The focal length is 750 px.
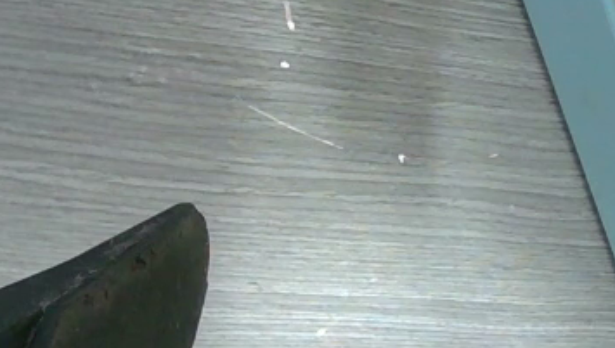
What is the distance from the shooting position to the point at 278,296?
28.8 cm

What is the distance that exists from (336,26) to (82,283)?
18.7cm

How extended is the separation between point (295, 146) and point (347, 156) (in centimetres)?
2.0

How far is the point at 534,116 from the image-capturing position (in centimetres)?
28.6

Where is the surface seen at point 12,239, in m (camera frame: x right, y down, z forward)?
(-0.099, 0.022, 0.279)

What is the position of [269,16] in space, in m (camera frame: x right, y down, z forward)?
(-0.013, -0.057, 0.275)

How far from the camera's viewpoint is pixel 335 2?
0.275m

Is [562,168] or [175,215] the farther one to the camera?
[562,168]

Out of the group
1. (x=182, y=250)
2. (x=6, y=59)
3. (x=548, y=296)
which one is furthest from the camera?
(x=548, y=296)

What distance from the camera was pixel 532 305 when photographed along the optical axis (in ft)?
0.971

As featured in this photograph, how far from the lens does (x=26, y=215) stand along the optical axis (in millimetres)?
279

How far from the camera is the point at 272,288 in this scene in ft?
0.944

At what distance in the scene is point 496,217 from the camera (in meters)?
0.290

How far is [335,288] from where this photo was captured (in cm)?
28.9

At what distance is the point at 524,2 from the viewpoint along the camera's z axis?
27.3 centimetres

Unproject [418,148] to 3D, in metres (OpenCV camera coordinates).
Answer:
(0.043, -0.010, 0.284)

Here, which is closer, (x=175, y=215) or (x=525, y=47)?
(x=175, y=215)

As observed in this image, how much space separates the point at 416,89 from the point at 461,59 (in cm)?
2.1

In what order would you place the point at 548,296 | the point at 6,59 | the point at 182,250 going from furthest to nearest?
1. the point at 548,296
2. the point at 6,59
3. the point at 182,250

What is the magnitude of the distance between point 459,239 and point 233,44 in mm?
113

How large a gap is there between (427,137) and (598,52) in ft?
0.253

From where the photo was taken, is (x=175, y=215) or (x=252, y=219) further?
(x=252, y=219)

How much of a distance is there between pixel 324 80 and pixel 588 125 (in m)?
0.099
